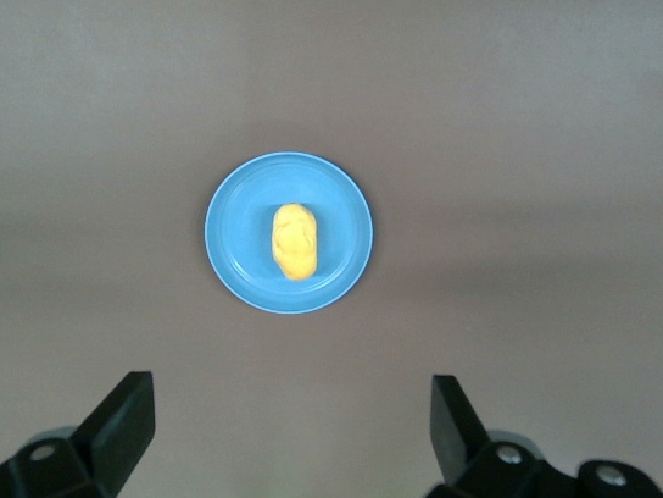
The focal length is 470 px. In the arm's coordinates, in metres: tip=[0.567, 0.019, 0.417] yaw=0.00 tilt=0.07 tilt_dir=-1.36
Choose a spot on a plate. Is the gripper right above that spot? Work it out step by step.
Plate: pixel (274, 180)
Where the gripper would land: (311, 199)
Error right in the picture ~ -0.043 m
Error up in the picture ~ 0.024 m
Picture right, in the arm's axes = (cos(yaw), sin(yaw)) = (cos(0.00), sin(0.00)) = (1.000, 0.000)
Picture up, in the arm's axes = (-sin(yaw), cos(yaw)) = (0.000, 1.000)
Move = error right * picture right + error up * picture up = -0.043 * (1.000, 0.000) + 0.024 * (0.000, 1.000) = (-0.043, 0.024) m
Target = tip + move = (0.567, 0.019) + (-0.043, 0.024) = (0.524, 0.043) m
Distance to move = sqrt((-0.043)**2 + 0.024**2) = 0.049 m
Lined up (within 0.02 m)? 0.049 >= 0.02, so no
